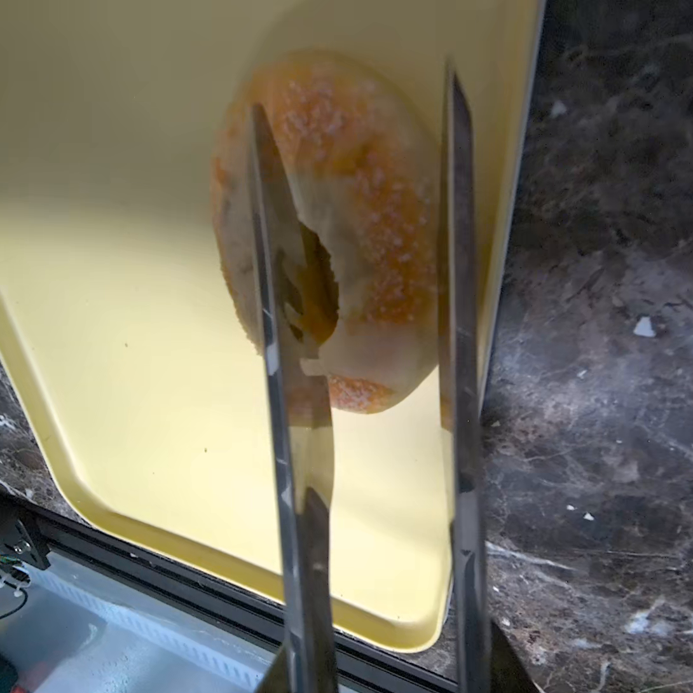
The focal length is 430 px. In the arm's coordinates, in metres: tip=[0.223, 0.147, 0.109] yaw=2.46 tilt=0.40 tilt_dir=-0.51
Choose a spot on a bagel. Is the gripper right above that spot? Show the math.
Bagel: pixel (358, 149)
Going straight down, the gripper lands at: (484, 410)
Offset right in the image ≈ -0.032 m
Offset up in the image ≈ 0.086 m
Image right, in the arm's axes = (cos(yaw), sin(yaw)) = (cos(2.46), sin(2.46)) = (-0.777, 0.630)
Image up, in the arm's axes = (-sin(yaw), cos(yaw)) = (-0.630, -0.777)
Move = offset right × image right + offset up × image up = -0.032 × (-0.777, 0.630) + 0.086 × (-0.630, -0.777) = (-0.029, -0.087) m
Goal = tip + move = (0.223, 0.147) + (-0.029, -0.087) = (0.194, 0.060) m
Distance to move = √((-0.029)² + (-0.087)²) = 0.092 m
Lined up (within 0.02 m)? 0.092 ≥ 0.02, so no
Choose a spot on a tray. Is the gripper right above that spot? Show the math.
Tray: pixel (58, 104)
Going straight down, the gripper lands at: (484, 410)
Offset right in the image ≈ -0.173 m
Offset up in the image ≈ 0.098 m
Image right, in the arm's axes = (cos(yaw), sin(yaw)) = (cos(2.46), sin(2.46)) = (-0.777, 0.630)
Image up, in the arm's axes = (-sin(yaw), cos(yaw)) = (-0.630, -0.777)
Move = offset right × image right + offset up × image up = -0.173 × (-0.777, 0.630) + 0.098 × (-0.630, -0.777) = (0.073, -0.185) m
Goal = tip + move = (0.223, 0.147) + (0.073, -0.185) = (0.296, -0.038) m
Distance to move = √(0.073² + (-0.185)²) = 0.199 m
Lined up (within 0.02 m)? 0.199 ≥ 0.02, so no
